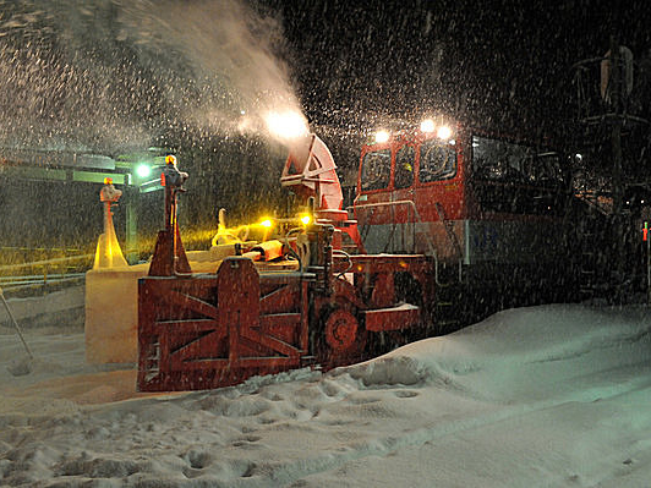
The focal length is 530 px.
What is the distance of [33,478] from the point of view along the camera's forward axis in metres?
3.34

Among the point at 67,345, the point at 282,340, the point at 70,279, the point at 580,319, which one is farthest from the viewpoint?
the point at 70,279

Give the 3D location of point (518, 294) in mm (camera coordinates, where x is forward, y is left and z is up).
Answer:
(8100, -2951, -768)

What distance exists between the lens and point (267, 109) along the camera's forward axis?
27.9ft

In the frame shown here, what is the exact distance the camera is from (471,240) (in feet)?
24.0

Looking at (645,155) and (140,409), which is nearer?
(140,409)

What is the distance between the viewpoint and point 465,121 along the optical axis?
7.47 metres

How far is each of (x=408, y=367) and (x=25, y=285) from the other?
14133 mm

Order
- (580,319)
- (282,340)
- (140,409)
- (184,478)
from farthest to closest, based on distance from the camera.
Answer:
1. (580,319)
2. (282,340)
3. (140,409)
4. (184,478)

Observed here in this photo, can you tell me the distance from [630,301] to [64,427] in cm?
846

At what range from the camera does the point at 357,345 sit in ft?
20.8

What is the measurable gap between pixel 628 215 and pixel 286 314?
6.44 metres

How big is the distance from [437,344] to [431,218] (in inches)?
95.3

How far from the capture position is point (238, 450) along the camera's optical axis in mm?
3649

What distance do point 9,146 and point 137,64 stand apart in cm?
1058

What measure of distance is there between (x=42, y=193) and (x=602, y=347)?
23829 mm

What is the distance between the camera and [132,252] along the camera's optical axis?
18690mm

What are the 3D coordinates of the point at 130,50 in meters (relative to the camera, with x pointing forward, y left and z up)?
(8.19, 2.99, 2.96)

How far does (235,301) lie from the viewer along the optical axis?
5.54 meters

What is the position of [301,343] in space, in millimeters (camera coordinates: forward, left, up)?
(5805, 259, -1081)

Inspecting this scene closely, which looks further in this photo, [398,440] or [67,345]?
[67,345]

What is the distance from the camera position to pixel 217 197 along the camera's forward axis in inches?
843

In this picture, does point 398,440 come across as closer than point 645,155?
Yes
